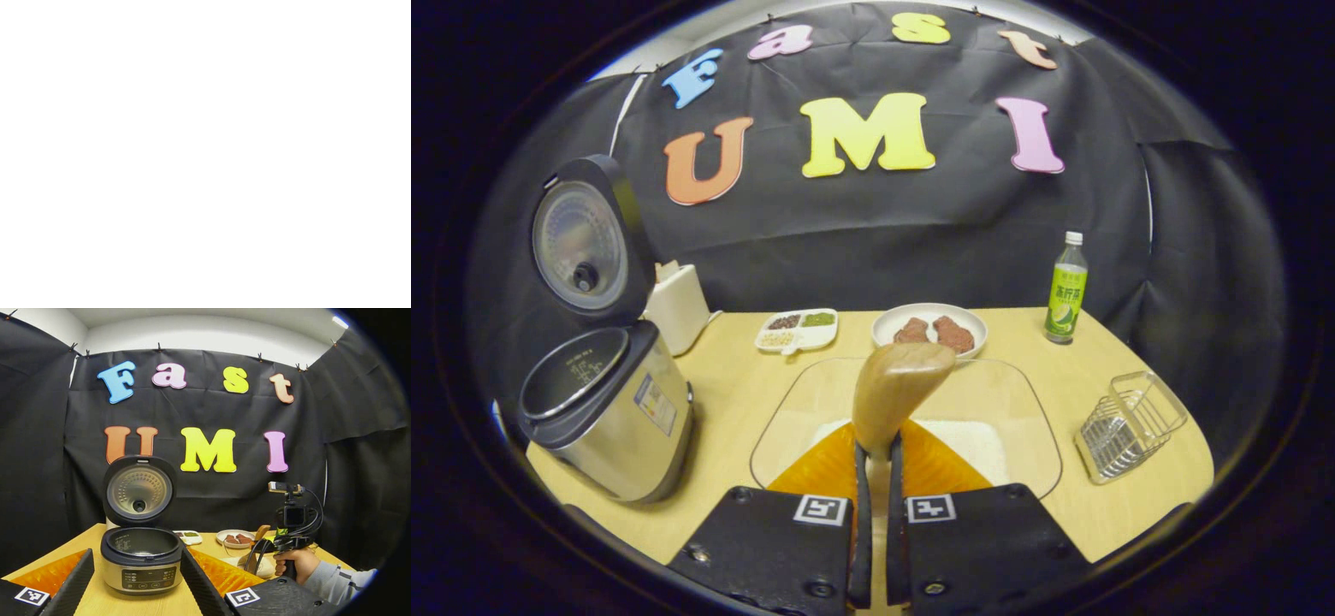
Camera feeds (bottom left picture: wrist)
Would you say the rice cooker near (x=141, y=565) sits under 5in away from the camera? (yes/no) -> No
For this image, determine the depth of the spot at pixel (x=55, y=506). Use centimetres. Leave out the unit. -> 76.4
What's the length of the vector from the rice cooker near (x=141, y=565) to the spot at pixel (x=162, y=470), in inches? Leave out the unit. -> 12.0
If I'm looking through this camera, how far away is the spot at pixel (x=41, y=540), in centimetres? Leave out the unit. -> 62.3
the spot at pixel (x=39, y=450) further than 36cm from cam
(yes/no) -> Yes
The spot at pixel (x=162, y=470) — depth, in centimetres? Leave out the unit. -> 52.7
